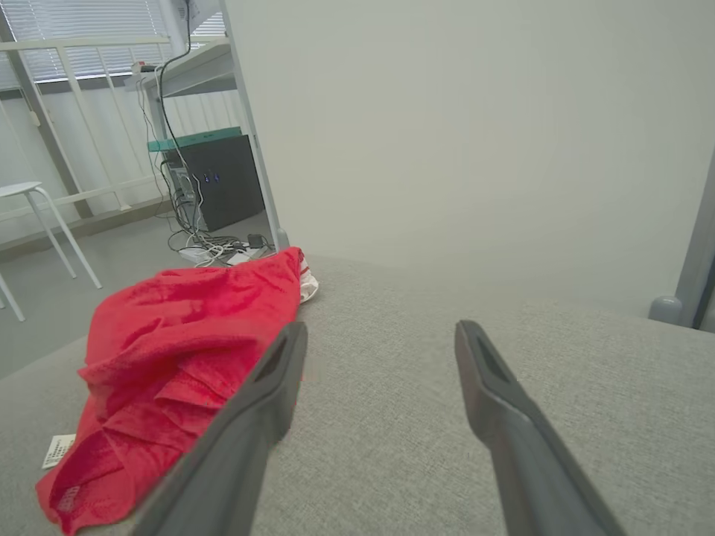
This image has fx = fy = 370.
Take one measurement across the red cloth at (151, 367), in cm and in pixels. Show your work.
True size ≈ 24.9 cm
Opposite edges: (41, 506), (232, 267)
Size in pixels = sqrt((232 - 41)^2 + (506 - 267)^2) = 306 px
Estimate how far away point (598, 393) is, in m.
0.23
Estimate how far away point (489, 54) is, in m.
0.57
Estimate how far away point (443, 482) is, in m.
0.18
